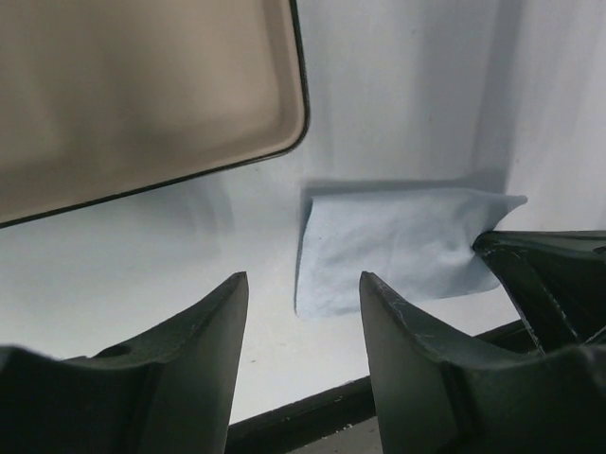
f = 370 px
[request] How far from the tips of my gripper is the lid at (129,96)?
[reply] Approximately 0.089m.
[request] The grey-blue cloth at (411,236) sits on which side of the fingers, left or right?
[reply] Right.
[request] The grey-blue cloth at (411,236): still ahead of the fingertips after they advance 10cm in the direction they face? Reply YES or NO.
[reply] NO.
